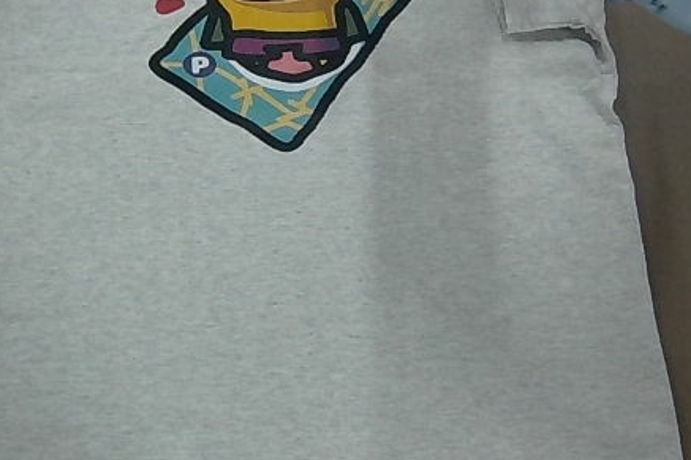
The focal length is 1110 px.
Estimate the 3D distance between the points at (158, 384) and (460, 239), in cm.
24.4
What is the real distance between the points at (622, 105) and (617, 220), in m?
0.094
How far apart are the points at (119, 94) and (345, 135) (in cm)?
17.9
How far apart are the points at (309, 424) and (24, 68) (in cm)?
35.0
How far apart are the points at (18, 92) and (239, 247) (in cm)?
21.4
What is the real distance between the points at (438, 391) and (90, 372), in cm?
24.8
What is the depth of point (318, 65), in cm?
86.6
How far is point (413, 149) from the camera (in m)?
0.853
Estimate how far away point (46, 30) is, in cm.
88.6
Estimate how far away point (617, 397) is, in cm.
78.6
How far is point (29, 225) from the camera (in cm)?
82.6
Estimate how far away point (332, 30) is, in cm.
88.6
